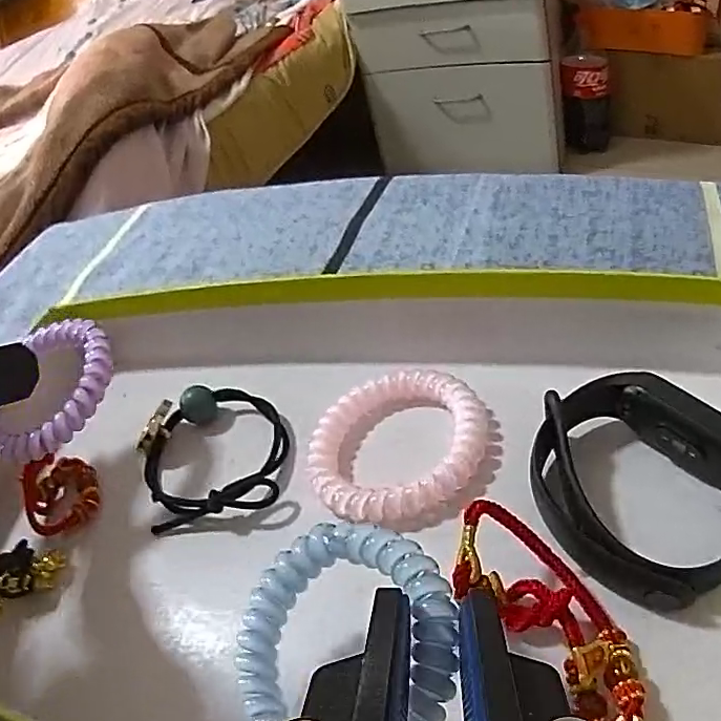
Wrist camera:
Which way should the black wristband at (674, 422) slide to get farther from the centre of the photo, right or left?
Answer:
right
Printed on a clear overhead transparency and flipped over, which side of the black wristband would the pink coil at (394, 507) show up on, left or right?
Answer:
right
